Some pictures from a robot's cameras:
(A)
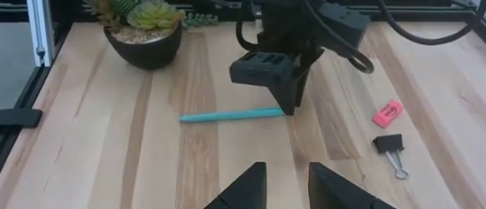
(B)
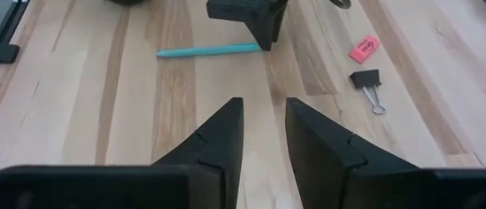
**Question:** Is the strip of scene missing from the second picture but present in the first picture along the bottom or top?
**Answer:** top

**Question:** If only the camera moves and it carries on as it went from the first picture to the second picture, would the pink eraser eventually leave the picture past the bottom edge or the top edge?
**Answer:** the top edge

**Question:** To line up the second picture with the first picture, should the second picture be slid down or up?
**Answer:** down

